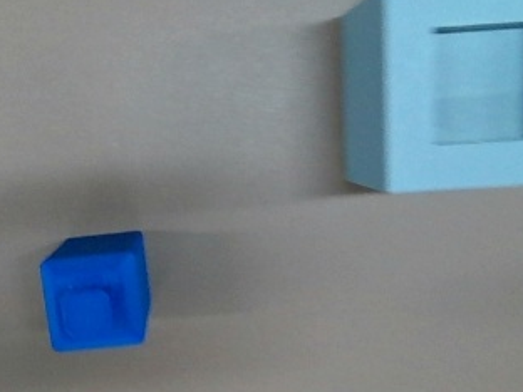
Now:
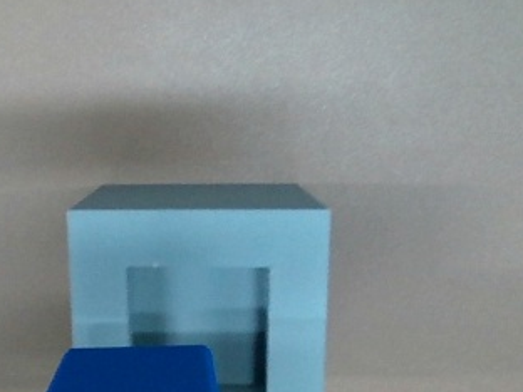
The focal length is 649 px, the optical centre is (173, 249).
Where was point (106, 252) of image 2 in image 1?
[418, 15]
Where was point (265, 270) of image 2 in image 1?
out of view
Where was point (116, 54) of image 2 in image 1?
out of view
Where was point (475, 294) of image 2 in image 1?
out of view
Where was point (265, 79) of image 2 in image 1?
out of view
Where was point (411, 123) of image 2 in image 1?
out of view
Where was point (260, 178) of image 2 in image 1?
out of view
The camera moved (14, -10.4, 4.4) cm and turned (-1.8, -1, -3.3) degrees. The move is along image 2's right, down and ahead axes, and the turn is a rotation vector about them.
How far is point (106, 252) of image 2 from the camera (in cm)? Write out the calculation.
In image 1: (418, 15)
Lens distortion: small
Corrected for the turn = (418, 15) rotated by (1.8, 1, 3.3) degrees = (448, 5)
Disparity in x = 448 - 106 = 342 px
Pixels from centre = 448 - 173 = 275 px
Depth = (focal length * move right - pixels from centre * move ahead) / disparity = (649 * 14 - 275 * 4.4) / 342 = (9086 - 1210) / 342 = 7876 / 342 = 23.0 cm
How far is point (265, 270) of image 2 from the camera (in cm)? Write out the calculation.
In image 1: out of view, so can't triangulate
Depth ≈ 23.2 cm
